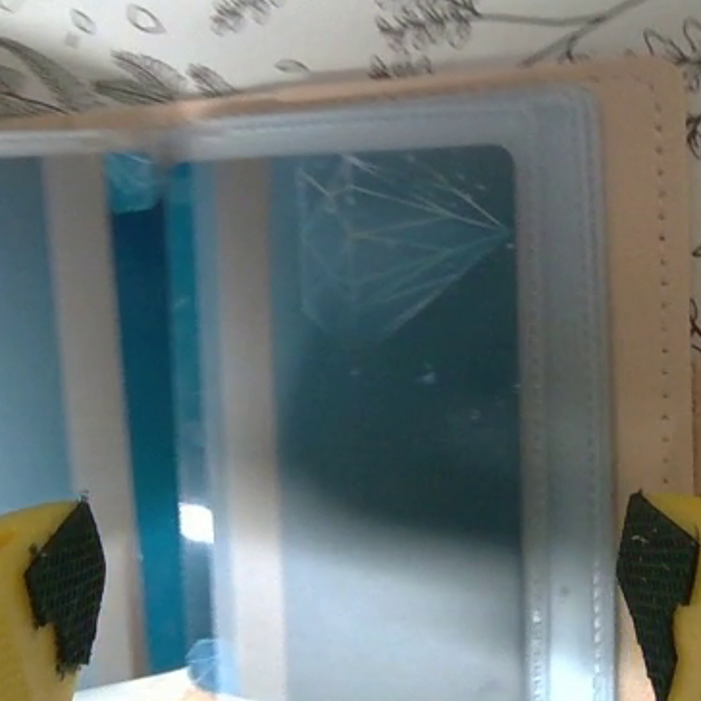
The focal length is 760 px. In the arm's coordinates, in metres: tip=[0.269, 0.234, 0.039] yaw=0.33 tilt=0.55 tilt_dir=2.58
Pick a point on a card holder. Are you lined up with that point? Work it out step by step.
Card holder: at (303, 337)
Spot straight below the gripper: (407, 485)
Gap right in the image ≈ -0.016 m
Gap up in the image ≈ 0.022 m
Image right, in the arm's axes = (cos(yaw), sin(yaw)) = (cos(0.33), sin(0.33)) = (0.946, 0.324)
Image up, in the arm's axes = (-sin(yaw), cos(yaw)) = (-0.324, 0.946)
Move = gap right × image right + gap up × image up = -0.016 × (0.946, 0.324) + 0.022 × (-0.324, 0.946) = (-0.022, 0.016) m
Target = tip + move = (0.269, 0.234) + (-0.022, 0.016) = (0.247, 0.250) m
Length of the move = √((-0.022)² + 0.016²) = 0.027 m
Lined up (within 0.02 m)? 0.027 ≥ 0.02, so no
